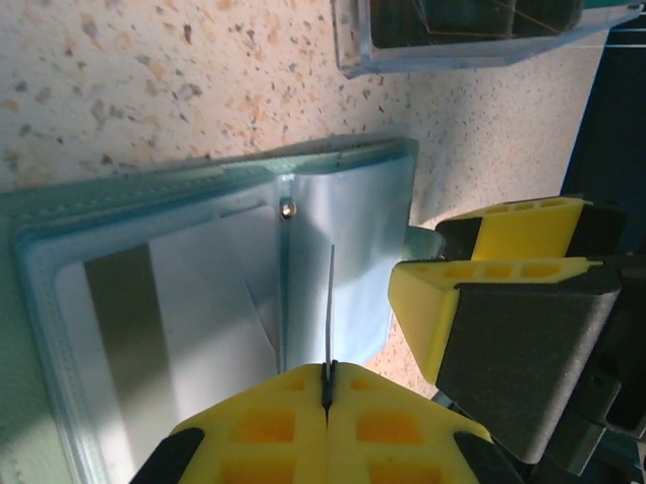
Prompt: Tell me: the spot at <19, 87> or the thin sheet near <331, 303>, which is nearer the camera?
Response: The spot at <19, 87>, it seems.

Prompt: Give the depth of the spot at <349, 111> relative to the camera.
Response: That's 137 mm.

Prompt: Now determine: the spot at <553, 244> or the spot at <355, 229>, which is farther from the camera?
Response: I'd go with the spot at <553, 244>.

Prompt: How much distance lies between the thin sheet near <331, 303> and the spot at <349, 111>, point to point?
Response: Looks like 67 mm.

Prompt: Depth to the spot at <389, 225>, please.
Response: 160 mm from the camera.

